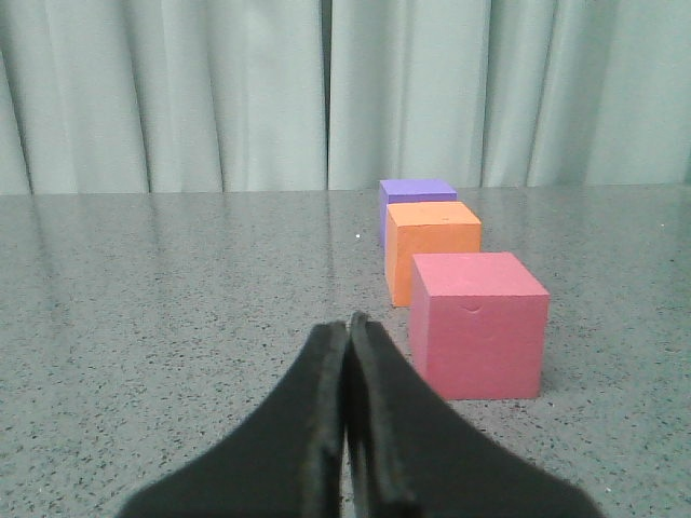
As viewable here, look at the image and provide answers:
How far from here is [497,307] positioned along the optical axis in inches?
10.30

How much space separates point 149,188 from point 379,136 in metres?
0.323

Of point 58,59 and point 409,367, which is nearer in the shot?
point 409,367

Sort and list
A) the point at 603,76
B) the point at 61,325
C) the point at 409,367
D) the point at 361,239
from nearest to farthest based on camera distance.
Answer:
1. the point at 409,367
2. the point at 61,325
3. the point at 361,239
4. the point at 603,76

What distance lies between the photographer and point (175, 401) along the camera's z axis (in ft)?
0.918

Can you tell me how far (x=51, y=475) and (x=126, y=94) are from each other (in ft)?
1.790

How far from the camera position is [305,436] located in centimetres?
7.2

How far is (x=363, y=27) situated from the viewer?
0.665 meters

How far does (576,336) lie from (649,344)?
1.66 inches

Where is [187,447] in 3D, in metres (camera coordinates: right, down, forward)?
(-0.074, 0.098, 0.247)

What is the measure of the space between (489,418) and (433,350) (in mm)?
42

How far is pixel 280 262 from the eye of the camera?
1.547ft

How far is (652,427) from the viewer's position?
0.840ft

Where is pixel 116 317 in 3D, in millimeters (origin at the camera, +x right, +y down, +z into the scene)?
(-161, 58, 373)

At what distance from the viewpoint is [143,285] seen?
16.85 inches

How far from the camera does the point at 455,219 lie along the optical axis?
37.5cm

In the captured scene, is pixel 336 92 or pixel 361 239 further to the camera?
pixel 336 92

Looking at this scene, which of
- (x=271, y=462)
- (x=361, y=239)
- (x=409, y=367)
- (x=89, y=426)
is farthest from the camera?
(x=361, y=239)

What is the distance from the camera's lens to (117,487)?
0.224 metres

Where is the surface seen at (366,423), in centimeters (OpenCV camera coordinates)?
(0.3, 3.0, 8.5)

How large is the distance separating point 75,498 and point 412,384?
197 millimetres

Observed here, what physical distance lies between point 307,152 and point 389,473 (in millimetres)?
666

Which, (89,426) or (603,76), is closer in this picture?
(89,426)
